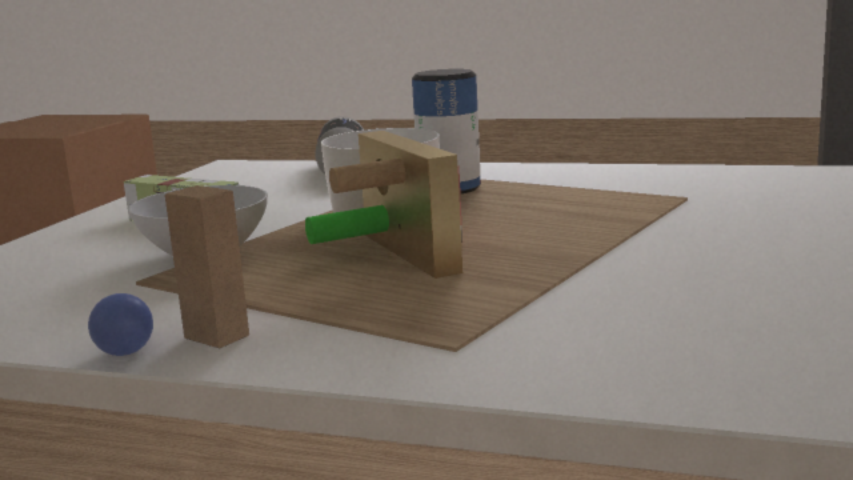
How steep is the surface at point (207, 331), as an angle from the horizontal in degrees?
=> 90
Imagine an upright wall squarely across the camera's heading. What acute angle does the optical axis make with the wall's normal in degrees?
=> 16
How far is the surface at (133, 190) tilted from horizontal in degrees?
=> 89
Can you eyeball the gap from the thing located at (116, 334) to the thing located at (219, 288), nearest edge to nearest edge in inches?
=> 0.7
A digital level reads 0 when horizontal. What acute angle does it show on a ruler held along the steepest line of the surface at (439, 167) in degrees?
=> 90
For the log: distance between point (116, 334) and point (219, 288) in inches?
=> 2.7
